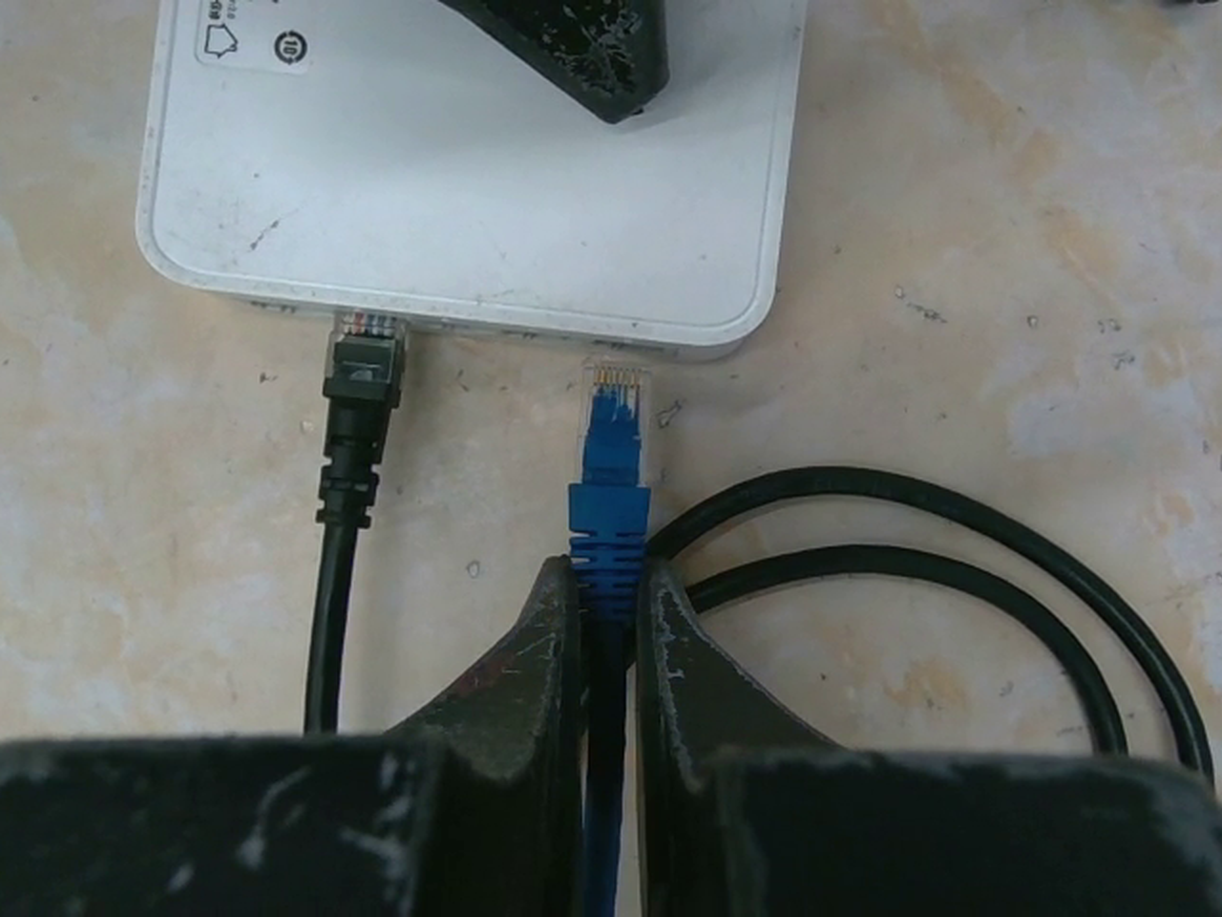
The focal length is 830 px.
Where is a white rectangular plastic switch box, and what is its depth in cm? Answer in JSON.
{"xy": [379, 176], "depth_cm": 13.1}
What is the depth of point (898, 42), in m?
0.15
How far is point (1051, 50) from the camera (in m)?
0.16
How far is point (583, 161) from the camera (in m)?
0.13
